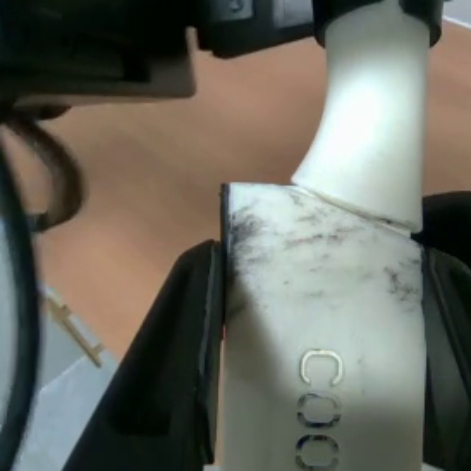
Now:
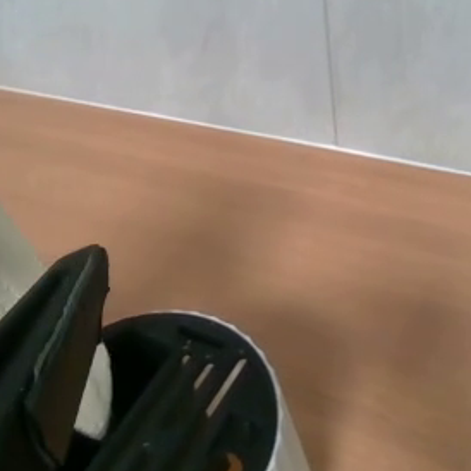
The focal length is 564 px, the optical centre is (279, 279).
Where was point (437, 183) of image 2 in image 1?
out of view
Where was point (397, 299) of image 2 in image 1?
out of view
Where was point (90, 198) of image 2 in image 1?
[310, 74]
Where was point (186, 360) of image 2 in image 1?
out of view
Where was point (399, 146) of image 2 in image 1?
out of view
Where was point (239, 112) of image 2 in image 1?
out of view
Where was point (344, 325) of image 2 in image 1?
out of view
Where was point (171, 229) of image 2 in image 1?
hidden
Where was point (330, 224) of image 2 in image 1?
out of view
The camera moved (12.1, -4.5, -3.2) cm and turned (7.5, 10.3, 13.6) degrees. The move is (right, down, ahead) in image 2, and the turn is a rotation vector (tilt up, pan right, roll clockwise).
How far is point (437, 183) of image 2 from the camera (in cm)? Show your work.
Same point in image 1: out of view, so can't triangulate
Estimated depth: about 67.5 cm
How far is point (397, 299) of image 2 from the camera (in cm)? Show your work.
Same point in image 1: out of view, so can't triangulate
Estimated depth: about 58.7 cm
